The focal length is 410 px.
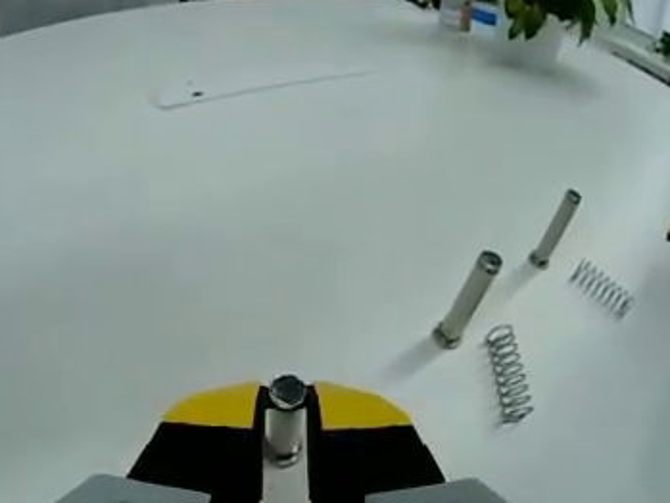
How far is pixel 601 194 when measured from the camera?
13.95 inches

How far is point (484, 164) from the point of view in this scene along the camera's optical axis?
14.16 inches

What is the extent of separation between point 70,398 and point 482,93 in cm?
57.6

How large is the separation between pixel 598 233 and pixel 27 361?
41.5 centimetres

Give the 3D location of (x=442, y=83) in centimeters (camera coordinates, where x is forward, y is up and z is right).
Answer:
(52.5, 23.2, 15.7)

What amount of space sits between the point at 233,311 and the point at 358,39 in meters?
0.614

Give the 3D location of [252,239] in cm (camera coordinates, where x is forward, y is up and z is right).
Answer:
(24.6, 0.7, -5.1)

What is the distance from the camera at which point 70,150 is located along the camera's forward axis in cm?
29.0

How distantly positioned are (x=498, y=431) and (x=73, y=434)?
0.192 metres

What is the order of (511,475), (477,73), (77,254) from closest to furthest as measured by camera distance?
(511,475)
(77,254)
(477,73)

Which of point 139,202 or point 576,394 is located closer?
point 576,394

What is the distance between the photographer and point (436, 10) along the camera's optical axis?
1115 millimetres

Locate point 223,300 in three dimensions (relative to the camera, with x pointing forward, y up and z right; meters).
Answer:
(0.209, -0.027, -0.058)

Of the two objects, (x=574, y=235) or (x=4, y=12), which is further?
(x=4, y=12)

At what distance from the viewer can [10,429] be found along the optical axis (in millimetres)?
127

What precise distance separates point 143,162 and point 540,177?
363 mm

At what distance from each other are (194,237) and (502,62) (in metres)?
0.713

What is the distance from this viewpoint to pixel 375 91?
18.12 inches

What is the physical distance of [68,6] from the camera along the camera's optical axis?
76.1cm

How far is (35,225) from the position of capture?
0.723ft

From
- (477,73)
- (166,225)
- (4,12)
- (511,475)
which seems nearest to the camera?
(511,475)

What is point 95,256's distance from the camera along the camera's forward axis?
0.214 metres

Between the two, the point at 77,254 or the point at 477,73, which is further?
the point at 477,73
